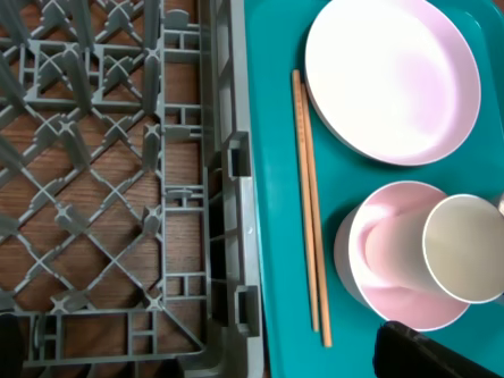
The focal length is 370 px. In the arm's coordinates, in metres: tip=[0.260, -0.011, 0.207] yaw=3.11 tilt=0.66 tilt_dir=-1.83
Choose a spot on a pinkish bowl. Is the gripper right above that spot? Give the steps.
Pinkish bowl: pixel (381, 285)
Where the gripper would land: (156, 294)
Gap right in the picture: about 0.191 m
Gap up in the picture: about 0.007 m
Picture right, in the arm's axes = (cos(yaw), sin(yaw)) = (cos(3.11), sin(3.11)) = (-1.000, 0.032)
Picture up, in the arm's axes = (-sin(yaw), cos(yaw)) = (-0.032, -1.000)
Move = gap right * picture right + gap up * picture up = 0.191 * (-1.000, 0.032) + 0.007 * (-0.032, -1.000) = (-0.191, -0.001) m
New position = tip + move = (0.260, -0.011) + (-0.191, -0.001) = (0.069, -0.012) m
Length of the move = sqrt((-0.191)^2 + (-0.001)^2) = 0.191 m
Lined up (within 0.02 m)? 0.191 >= 0.02, so no
